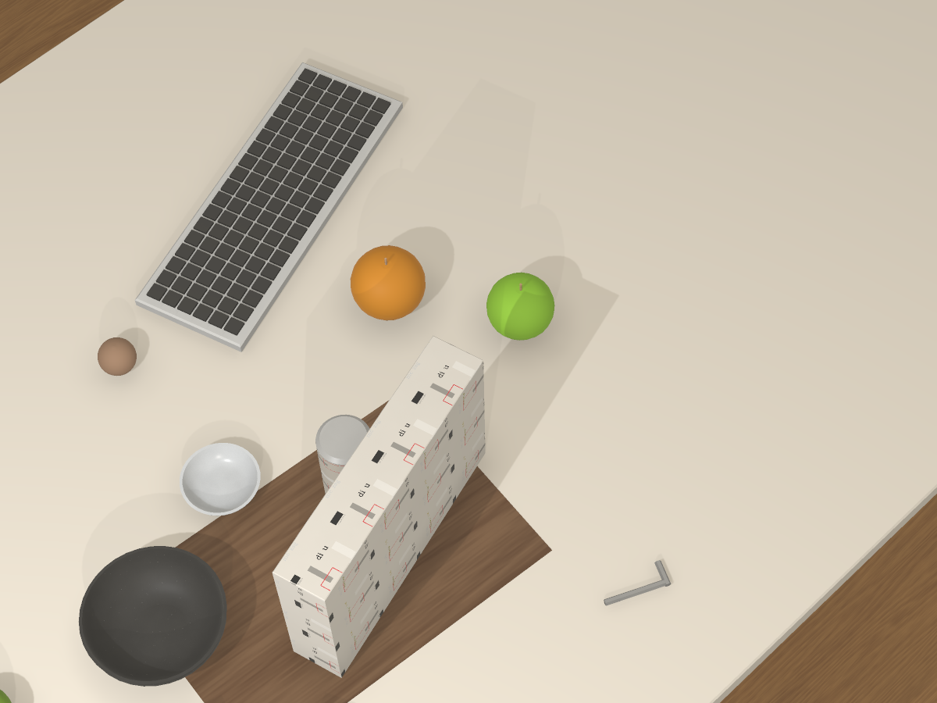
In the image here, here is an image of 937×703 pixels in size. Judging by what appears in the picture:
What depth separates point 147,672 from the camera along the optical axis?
1.740 m

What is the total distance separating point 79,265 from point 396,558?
0.520 meters

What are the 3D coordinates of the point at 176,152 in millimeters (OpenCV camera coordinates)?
(-327, -222, 2060)

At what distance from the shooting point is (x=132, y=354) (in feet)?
6.218

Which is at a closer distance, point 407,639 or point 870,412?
point 407,639

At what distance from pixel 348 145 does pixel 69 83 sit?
341 mm

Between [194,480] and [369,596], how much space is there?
24.9cm

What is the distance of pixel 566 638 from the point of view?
176.1 centimetres

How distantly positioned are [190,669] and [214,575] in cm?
9.5

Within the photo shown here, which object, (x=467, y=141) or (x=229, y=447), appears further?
(x=467, y=141)

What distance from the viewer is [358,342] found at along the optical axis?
193.1 cm

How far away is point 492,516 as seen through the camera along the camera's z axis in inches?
71.91

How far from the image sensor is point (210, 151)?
2.060 meters

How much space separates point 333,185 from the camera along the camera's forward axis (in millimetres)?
2013

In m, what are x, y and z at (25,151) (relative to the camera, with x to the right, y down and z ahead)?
(-0.497, -0.224, 2.065)

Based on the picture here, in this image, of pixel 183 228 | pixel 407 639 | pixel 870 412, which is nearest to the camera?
pixel 407 639

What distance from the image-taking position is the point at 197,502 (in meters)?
1.830
